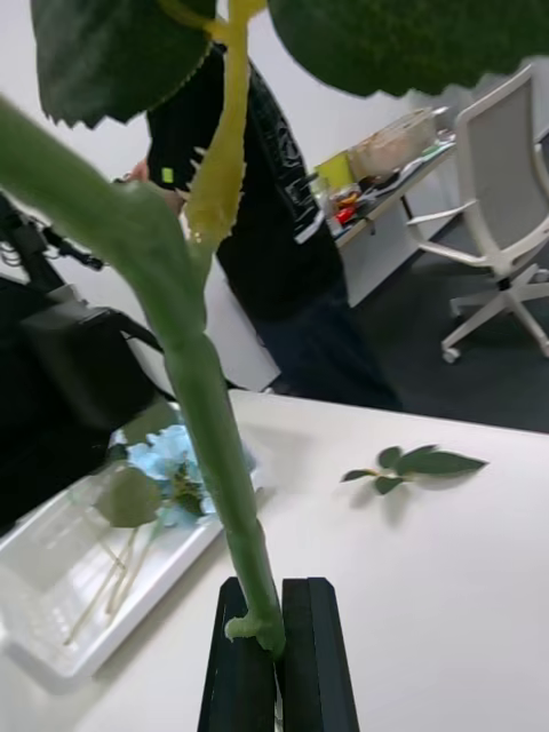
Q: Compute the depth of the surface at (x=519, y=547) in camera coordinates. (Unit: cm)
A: 39.0 cm
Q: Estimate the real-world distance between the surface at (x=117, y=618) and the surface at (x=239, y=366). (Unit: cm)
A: 203.9 cm
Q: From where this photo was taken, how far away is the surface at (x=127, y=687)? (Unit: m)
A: 0.477 m
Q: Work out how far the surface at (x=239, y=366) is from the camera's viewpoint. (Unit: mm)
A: 2581 mm
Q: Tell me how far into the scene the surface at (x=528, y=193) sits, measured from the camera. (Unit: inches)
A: 65.3 in
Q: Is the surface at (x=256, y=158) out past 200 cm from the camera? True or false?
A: false
